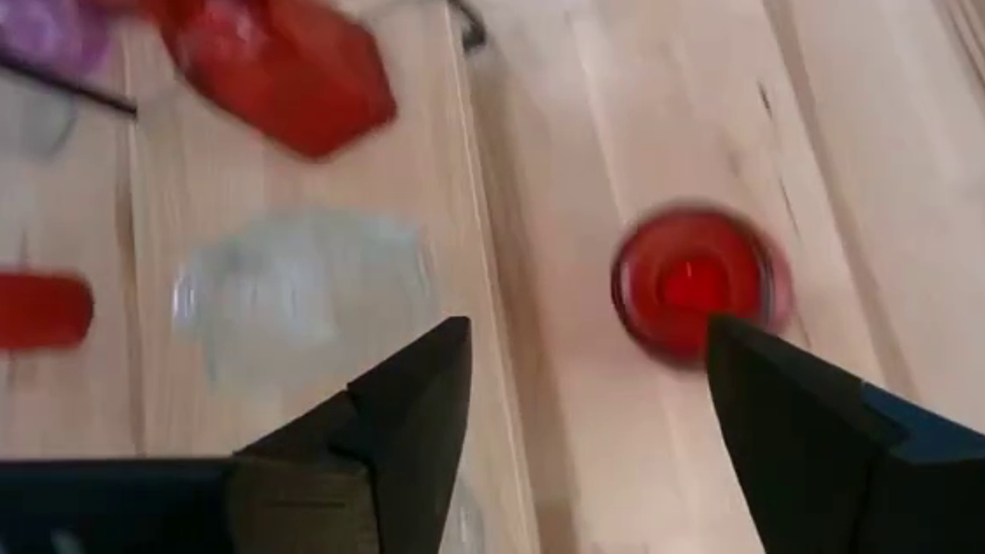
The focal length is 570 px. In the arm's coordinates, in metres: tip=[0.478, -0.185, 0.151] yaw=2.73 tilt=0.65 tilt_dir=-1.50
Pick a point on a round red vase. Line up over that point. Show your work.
Round red vase: at (702, 268)
Going straight down, the gripper lands at: (636, 344)
Error right in the image ~ 0.019 m
Error up in the image ~ 0.020 m
Image right, in the arm's axes = (cos(yaw), sin(yaw)) = (cos(2.73), sin(2.73)) = (-0.916, 0.400)
Image up, in the arm's axes = (-sin(yaw), cos(yaw)) = (-0.400, -0.916)
Move = error right * image right + error up * image up = 0.019 * (-0.916, 0.400) + 0.020 * (-0.400, -0.916) = (-0.025, -0.011) m
Target = tip + move = (0.478, -0.185) + (-0.025, -0.011) = (0.453, -0.196) m
Distance to move = sqrt((-0.025)**2 + (-0.011)**2) = 0.027 m
Lined up before the move (within 0.02 m)? 0.027 >= 0.02, so no
